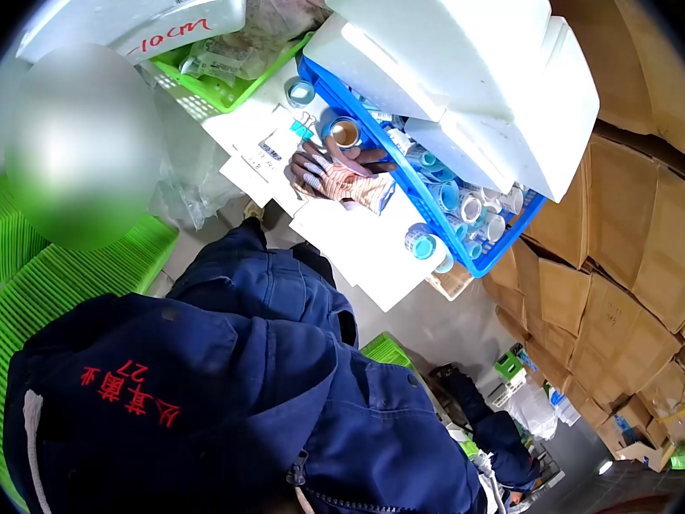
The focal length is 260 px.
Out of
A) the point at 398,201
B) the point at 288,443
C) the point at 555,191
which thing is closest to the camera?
the point at 288,443

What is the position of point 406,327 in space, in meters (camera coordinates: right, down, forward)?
(0.451, 0.487, 1.757)

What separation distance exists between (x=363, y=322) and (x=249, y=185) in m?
1.34

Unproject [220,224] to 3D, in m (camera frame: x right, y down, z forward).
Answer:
(-0.578, -0.163, 1.156)

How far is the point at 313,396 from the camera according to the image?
0.15 metres

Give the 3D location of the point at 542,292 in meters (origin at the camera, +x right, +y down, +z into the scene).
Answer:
(0.899, 0.145, 0.923)

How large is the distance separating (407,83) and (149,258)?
93.9 cm

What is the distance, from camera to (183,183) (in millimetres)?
732

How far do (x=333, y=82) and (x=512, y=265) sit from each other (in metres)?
1.23

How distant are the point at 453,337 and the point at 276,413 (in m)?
2.08

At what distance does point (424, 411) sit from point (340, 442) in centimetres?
10.2

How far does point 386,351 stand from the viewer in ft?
5.30

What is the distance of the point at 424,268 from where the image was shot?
625 mm

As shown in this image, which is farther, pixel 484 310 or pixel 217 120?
pixel 484 310

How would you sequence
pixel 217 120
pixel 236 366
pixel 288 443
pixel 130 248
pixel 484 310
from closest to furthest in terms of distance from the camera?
pixel 288 443, pixel 236 366, pixel 217 120, pixel 130 248, pixel 484 310

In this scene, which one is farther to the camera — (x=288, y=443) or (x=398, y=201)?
(x=398, y=201)

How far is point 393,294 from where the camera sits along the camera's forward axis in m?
0.63

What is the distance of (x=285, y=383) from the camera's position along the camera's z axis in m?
0.16

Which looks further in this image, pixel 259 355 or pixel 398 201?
pixel 398 201

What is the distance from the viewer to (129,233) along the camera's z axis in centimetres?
74.0

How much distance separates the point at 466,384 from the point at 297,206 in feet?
7.13

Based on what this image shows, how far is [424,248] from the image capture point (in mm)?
566

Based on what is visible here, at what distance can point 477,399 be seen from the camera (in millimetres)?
1722
